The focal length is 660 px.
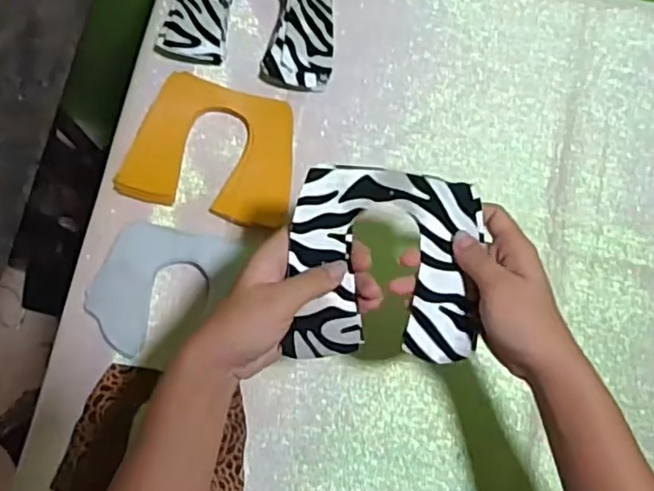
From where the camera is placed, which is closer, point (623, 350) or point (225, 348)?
point (225, 348)

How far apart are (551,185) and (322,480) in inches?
13.71

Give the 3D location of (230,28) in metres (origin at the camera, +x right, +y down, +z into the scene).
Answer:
(-0.097, -0.217, 0.659)

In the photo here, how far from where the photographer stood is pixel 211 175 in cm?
63.4

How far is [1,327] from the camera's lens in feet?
4.477

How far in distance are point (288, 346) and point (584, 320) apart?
1.046 ft

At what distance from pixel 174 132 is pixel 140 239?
10.9 centimetres

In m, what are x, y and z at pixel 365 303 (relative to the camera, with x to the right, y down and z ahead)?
(0.026, 0.039, 0.438)

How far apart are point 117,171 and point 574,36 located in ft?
1.542

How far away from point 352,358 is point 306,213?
214 millimetres

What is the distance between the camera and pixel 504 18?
669 millimetres

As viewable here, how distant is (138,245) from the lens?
1.960 ft

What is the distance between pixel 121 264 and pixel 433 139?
0.316 meters

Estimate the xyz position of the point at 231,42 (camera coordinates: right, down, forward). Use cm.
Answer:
(-9.5, -20.2, 65.8)

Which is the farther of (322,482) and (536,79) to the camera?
(536,79)

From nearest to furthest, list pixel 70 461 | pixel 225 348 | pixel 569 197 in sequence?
pixel 225 348
pixel 70 461
pixel 569 197

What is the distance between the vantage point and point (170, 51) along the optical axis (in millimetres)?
627

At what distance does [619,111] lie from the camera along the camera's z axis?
653 millimetres

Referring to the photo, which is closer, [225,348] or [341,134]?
[225,348]

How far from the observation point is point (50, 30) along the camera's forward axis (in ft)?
2.220

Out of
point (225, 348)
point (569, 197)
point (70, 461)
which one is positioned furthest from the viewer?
point (569, 197)

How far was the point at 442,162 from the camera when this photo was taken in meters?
0.640

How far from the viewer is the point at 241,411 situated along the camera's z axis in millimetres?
590
